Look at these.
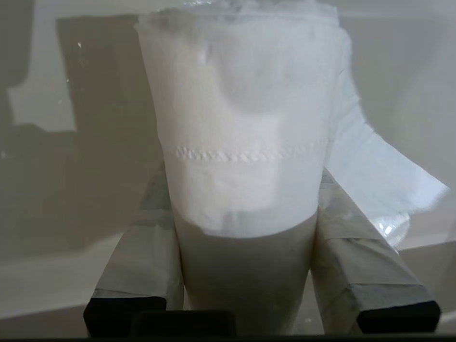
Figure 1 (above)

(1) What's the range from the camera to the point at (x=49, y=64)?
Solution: About 0.273 m
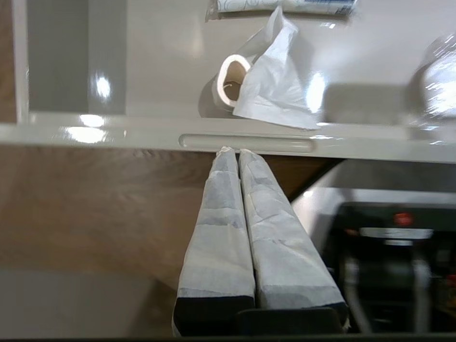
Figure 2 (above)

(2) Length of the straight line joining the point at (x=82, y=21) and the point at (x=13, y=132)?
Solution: About 0.251 m
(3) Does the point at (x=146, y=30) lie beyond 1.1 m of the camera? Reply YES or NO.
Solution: NO
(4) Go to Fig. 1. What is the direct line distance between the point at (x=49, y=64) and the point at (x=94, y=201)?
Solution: About 0.157 m
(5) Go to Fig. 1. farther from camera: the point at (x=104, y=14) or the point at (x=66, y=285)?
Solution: The point at (x=66, y=285)
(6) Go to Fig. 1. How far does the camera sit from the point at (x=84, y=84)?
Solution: About 0.291 m
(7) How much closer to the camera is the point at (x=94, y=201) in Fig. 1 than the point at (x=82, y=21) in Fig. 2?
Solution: 0.089 m
